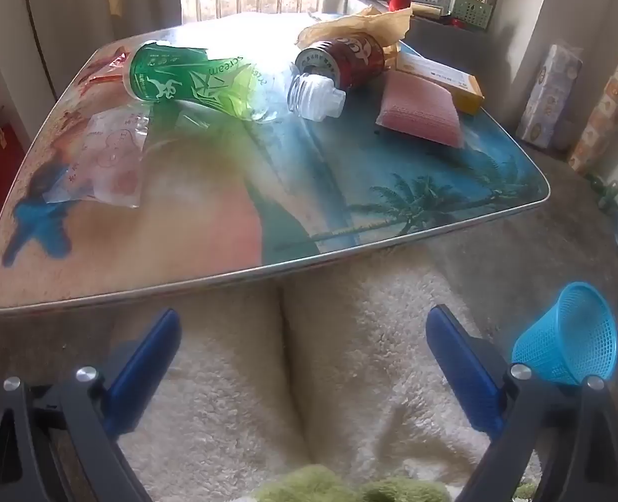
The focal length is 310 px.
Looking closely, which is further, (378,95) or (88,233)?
(378,95)

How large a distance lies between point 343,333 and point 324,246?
0.062m

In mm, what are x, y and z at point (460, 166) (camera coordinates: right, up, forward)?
(147, 79, 261)

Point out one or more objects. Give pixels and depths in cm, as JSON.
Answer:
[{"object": "red can", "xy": [343, 58], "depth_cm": 25.9}, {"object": "beach-print table", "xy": [213, 228], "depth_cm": 20.8}, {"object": "fluffy white robe", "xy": [303, 382], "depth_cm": 22.6}, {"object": "green plastic bottle", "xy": [198, 80], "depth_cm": 24.3}, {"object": "yellow box", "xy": [445, 80], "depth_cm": 30.2}, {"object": "pink sponge", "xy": [420, 110], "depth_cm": 25.6}]

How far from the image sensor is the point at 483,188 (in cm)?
24.7

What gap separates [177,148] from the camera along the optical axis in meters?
0.256

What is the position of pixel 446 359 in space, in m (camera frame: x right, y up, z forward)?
(0.048, -0.039, 0.095)

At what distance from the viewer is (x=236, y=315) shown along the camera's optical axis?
21.9 cm

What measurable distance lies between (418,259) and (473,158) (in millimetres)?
140

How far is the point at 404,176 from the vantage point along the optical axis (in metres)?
0.247

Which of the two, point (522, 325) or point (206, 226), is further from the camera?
point (522, 325)

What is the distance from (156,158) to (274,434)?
10.00 inches

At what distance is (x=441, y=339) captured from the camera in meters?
0.101

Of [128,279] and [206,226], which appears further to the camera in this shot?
[206,226]

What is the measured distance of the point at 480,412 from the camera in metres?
0.068

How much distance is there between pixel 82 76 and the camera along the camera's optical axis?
36.7 centimetres

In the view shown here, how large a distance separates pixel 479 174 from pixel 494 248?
677 millimetres

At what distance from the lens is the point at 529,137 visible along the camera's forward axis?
110.4 cm
